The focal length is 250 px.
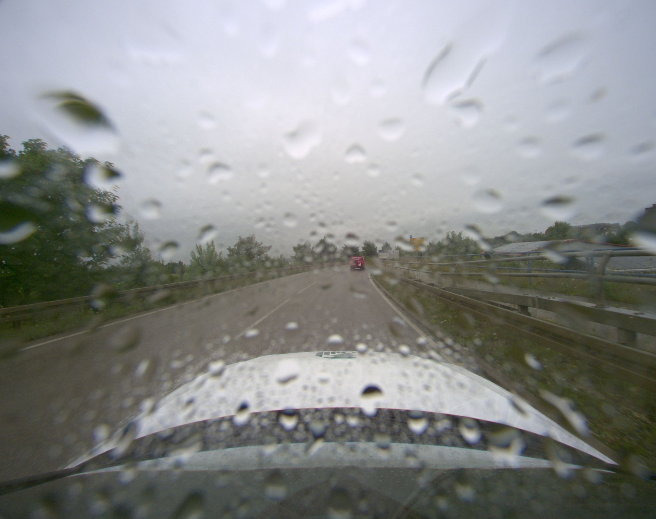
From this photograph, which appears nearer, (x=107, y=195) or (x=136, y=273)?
(x=107, y=195)

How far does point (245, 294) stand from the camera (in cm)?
1129

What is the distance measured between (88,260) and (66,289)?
4.47 feet

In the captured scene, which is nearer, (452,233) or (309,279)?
(309,279)

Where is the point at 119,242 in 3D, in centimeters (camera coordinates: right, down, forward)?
(-878, -62, 1012)

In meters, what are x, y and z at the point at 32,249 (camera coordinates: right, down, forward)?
(-8.44, -0.23, 6.89)

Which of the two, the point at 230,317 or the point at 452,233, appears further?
the point at 452,233

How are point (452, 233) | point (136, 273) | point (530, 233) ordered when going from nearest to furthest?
point (136, 273)
point (452, 233)
point (530, 233)

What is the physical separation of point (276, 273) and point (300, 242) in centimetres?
2389

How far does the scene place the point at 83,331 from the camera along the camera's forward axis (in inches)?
224

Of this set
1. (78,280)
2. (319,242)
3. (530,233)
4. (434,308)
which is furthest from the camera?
(530,233)

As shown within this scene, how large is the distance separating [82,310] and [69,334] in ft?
4.57

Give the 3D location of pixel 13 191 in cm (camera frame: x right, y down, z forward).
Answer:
(-933, -191, 717)

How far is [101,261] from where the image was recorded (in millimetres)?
10350

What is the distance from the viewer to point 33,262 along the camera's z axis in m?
7.77

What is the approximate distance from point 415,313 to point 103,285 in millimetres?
13242

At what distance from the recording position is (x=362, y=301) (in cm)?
884

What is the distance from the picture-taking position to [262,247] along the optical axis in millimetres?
27757

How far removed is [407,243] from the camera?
7154 cm

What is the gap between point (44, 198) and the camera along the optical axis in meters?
7.99

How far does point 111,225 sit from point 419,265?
21278 mm

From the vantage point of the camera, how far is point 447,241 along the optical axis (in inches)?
1341

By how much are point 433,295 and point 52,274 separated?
11.5 m
